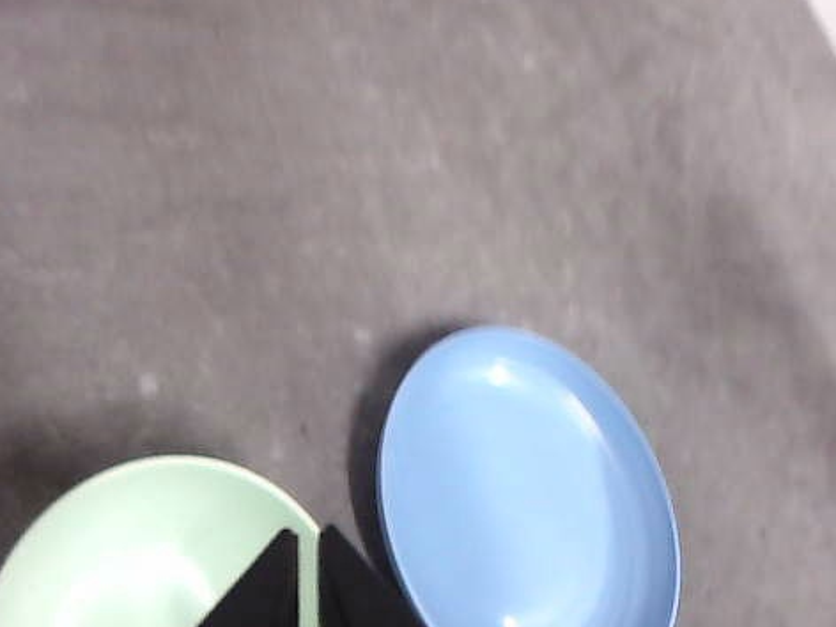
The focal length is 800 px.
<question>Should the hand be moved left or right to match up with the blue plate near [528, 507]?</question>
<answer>right</answer>
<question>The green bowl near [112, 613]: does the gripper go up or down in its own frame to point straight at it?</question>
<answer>down</answer>
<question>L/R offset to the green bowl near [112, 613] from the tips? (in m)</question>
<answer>0.080 m to the left</answer>
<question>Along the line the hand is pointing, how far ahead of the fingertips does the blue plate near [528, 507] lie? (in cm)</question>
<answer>27.6 cm</answer>
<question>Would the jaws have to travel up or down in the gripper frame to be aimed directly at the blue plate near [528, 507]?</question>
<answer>down</answer>
